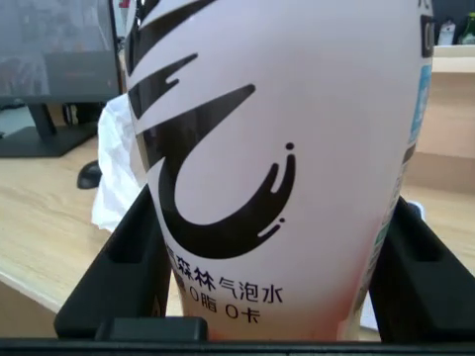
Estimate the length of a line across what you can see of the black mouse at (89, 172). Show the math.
Real span ≈ 4.6 cm
Edge pixels: (89, 163), (89, 188)
Span in pixels = 188 - 163 = 25 px
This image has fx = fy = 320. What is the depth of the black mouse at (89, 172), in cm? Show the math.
Distance = focal length * real span / span in pixels = 320 * 4.6 / 25 = 58.9 cm
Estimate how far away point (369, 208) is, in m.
0.070
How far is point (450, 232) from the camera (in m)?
0.391
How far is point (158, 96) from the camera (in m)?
0.064
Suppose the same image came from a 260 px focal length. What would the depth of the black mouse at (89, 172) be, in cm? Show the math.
Distance = focal length * real span / span in pixels = 260 * 4.6 / 25 = 47.8 cm
